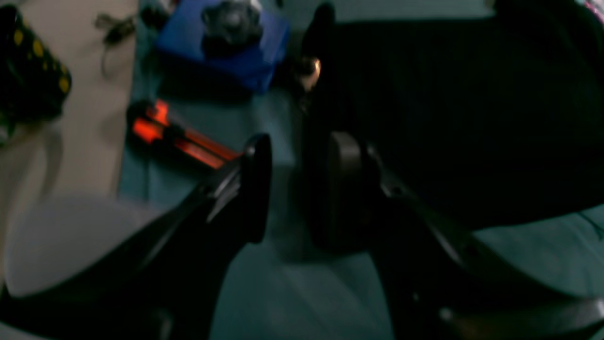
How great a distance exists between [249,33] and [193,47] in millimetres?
62

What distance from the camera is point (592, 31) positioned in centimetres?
38.2

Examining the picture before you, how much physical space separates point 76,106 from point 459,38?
1.589ft

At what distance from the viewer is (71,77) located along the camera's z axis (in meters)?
0.28

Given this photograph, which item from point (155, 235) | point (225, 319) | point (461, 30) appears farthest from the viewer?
point (461, 30)

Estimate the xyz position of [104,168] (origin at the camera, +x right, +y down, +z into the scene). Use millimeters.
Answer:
(-201, -4, 252)

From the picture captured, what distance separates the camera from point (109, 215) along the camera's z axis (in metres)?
0.11

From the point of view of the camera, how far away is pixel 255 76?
10.82 inches

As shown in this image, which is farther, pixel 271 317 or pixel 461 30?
pixel 461 30

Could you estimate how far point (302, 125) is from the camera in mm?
287

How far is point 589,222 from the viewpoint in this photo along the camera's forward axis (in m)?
0.29

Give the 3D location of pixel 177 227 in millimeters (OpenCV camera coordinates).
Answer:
(-33, 14, 65)

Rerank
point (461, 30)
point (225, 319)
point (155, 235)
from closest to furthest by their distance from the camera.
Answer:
point (155, 235) → point (225, 319) → point (461, 30)

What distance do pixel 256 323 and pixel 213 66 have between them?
0.25m

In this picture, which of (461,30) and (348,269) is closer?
(348,269)

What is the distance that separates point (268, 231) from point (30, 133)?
0.26 meters

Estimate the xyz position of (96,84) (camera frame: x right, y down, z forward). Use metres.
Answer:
(-0.235, -0.098, 0.282)

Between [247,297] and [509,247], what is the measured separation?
270 millimetres

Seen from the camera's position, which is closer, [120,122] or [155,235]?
[155,235]

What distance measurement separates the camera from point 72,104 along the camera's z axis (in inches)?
10.67

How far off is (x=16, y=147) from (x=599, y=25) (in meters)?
0.79

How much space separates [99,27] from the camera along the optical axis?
306mm

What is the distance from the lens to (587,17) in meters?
0.39
